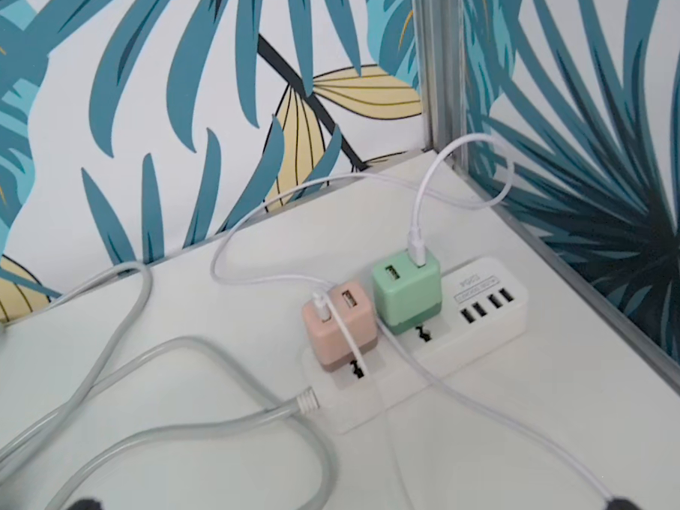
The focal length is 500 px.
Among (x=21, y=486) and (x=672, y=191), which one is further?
(x=21, y=486)

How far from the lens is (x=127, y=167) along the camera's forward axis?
1.487ft

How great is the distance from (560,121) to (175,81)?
31.8cm

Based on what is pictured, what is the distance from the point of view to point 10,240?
17.70 inches

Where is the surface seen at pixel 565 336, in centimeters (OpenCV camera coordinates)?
(15.7, 5.2, 35.1)

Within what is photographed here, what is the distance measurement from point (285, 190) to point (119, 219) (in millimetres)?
161

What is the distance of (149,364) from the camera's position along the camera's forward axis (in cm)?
40.4

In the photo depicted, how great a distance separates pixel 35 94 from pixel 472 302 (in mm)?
365

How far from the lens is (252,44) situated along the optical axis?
0.436m

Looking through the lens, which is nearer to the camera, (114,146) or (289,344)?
(289,344)

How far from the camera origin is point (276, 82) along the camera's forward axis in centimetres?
46.4

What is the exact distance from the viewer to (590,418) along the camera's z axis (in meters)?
0.311

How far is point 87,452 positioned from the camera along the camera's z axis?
0.360m

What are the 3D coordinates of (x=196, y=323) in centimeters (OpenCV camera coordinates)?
(-11.9, 5.2, 42.4)

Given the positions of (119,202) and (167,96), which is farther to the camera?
(119,202)

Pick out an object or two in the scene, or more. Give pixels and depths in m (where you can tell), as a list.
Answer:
- white power strip (483, 316): 0.337 m
- thin white cable (498, 416)

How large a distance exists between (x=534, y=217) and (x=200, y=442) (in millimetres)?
345

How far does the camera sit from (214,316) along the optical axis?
1.397ft
